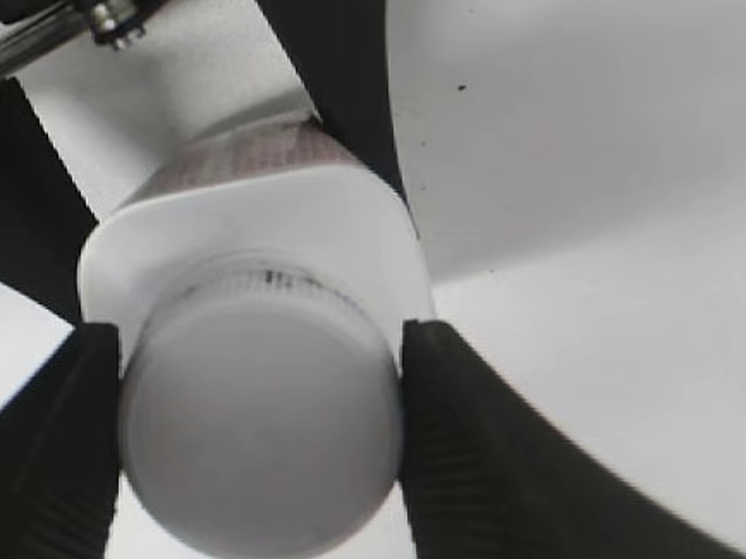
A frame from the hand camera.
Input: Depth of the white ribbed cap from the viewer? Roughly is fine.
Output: approx. 10 centimeters
